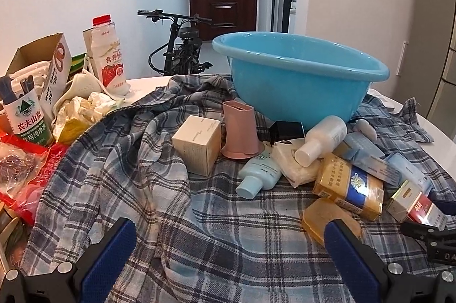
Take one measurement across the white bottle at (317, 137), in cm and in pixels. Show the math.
Physical size ≈ 3.7 cm
Edge pixels: (310, 129), (330, 153)
Size in the image = √((330 − 310)² + (153 − 129)²) = 31 px
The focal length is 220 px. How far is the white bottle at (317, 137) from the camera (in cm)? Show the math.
Depth = focal length × physical size / size in the image = 220 × 3.7 / 31 = 26.3 cm
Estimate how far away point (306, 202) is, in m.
0.232
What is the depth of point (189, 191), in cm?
19.8
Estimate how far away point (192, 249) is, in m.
0.161
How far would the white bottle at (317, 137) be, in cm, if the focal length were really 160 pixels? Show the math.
Depth = focal length × physical size / size in the image = 160 × 3.7 / 31 = 19.1 cm
